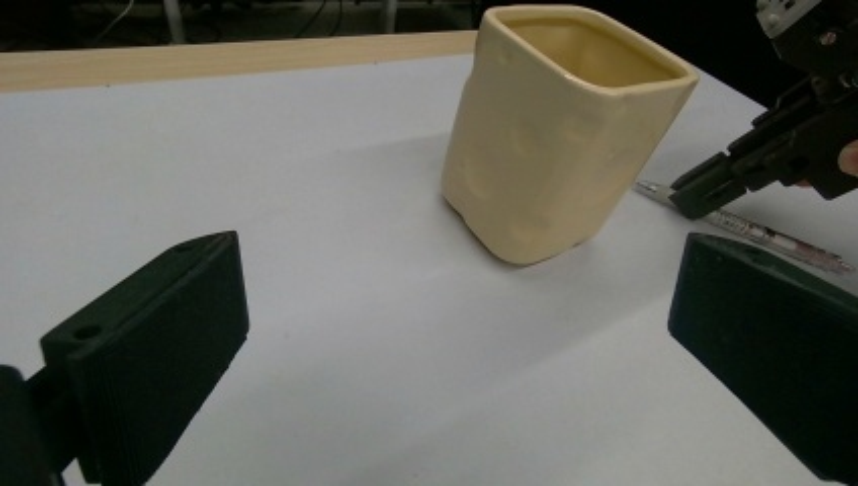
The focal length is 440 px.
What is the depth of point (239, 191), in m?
0.249
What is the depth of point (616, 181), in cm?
21.9
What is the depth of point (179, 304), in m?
0.070
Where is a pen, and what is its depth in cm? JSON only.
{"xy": [782, 244], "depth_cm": 29.8}
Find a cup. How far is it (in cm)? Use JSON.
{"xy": [575, 92], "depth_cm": 17.0}
